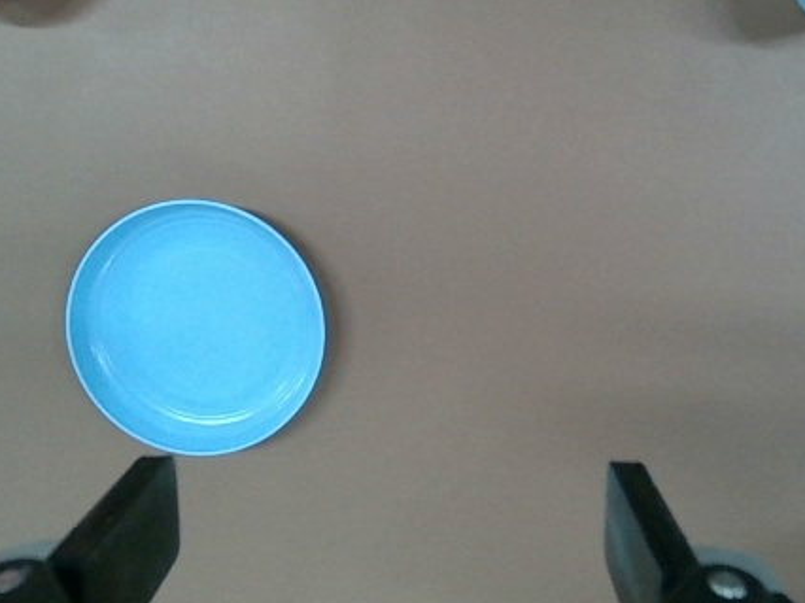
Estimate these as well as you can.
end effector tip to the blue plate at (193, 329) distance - 45 cm
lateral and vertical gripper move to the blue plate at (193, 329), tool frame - left 18 cm, then down 8 cm
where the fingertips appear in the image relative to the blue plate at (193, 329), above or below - below
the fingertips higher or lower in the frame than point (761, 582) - higher
